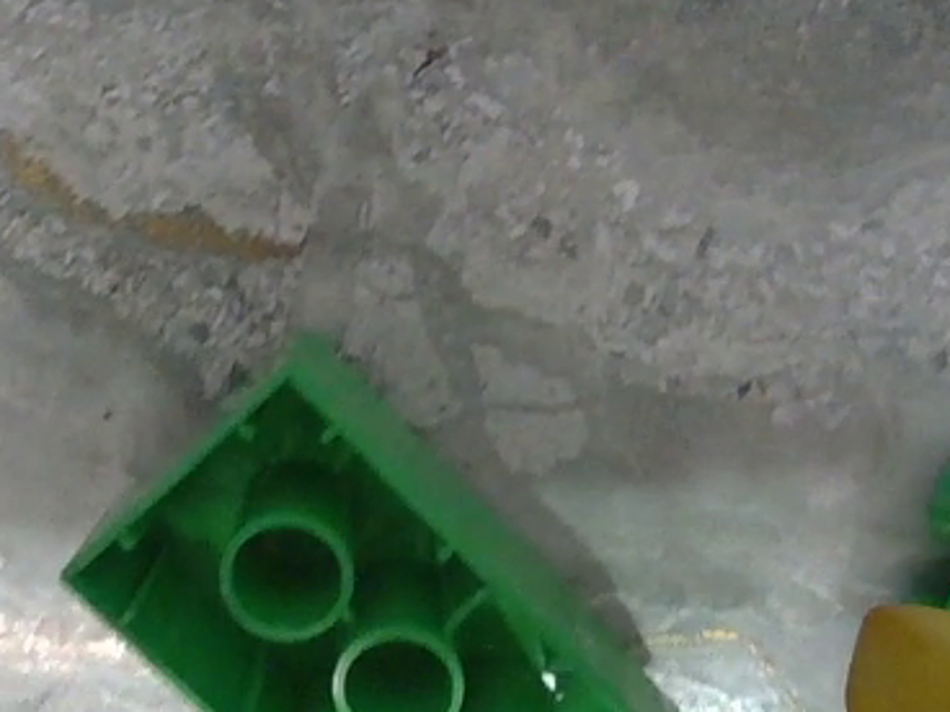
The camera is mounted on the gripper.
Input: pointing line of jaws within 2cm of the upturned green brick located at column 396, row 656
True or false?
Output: True
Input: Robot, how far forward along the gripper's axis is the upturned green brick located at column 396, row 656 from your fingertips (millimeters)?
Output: 9
